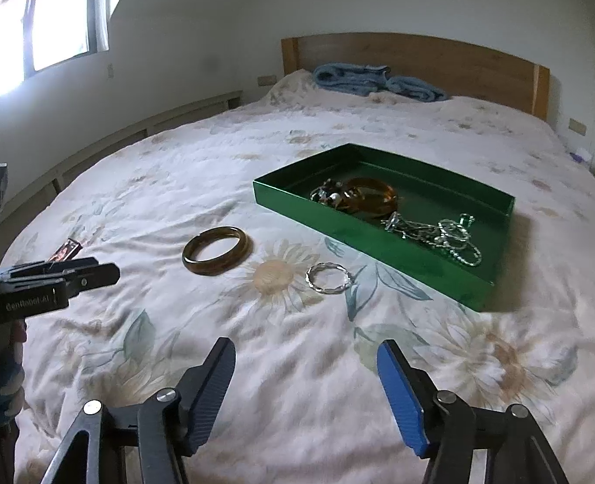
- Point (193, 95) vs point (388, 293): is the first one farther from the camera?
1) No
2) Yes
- 2
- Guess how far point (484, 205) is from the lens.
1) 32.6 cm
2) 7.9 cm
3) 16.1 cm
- 1
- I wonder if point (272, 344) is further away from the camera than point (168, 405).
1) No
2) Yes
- 2
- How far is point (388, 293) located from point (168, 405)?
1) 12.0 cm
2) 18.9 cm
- 2
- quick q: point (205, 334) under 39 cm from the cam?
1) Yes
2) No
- 1
